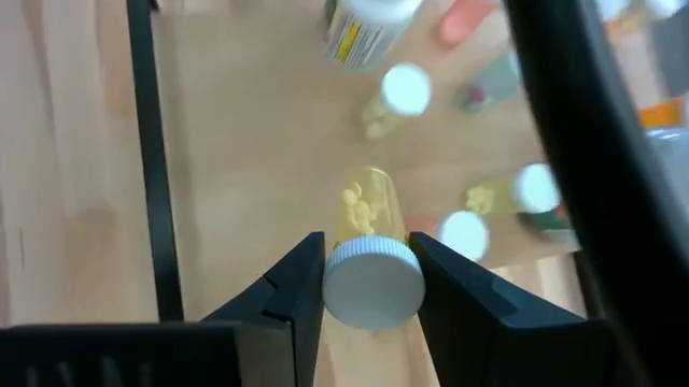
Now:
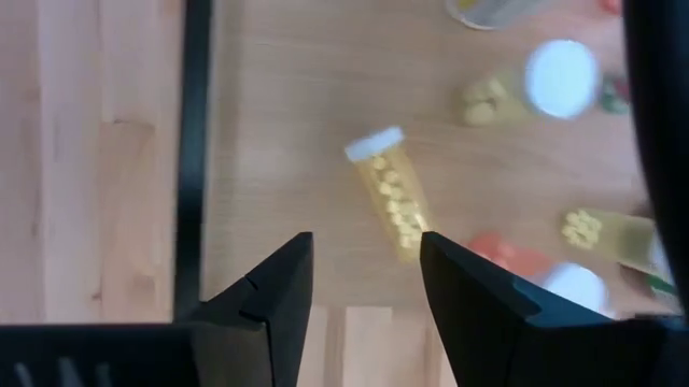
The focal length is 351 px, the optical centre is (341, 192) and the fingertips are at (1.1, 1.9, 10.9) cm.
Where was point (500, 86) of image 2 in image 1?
[381, 107]
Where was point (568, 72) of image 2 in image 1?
[413, 85]
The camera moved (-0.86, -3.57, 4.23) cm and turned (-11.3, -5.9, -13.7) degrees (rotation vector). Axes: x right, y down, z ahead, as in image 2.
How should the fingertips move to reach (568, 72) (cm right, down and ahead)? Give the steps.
Same point in image 1: (413, 85)
Lens distortion: small
Corrected for the turn = (413, 85) rotated by (11.3, 5.9, 13.7) degrees = (494, 27)
Parallax in x = 494 - 568 = -74 px
Pixels from centre = 494 - 341 = 153 px
Depth = (focal length · move right - pixels from centre · move ahead) / parallax = (351 · (-0.86) - 153 · 4.23) / (-74) = (-301.86 - 647.19) / (-74) = -949.05 / (-74) = 12.8 cm
Right of the camera = (x - centre x) · depth / focal length = (568 - 341) · 12.8 / 351 = 8.3 cm
Down from the camera = (y - centre y) · depth / focal length = (72 - 192) · 12.8 / 351 = -4.4 cm
Offset = (right, down, depth) - fingertips = (8.3, -4.4, 12.8) - (1.1, 1.9, 10.9) = (7.2, -6.3, 1.9) cm
Between the fingers? no
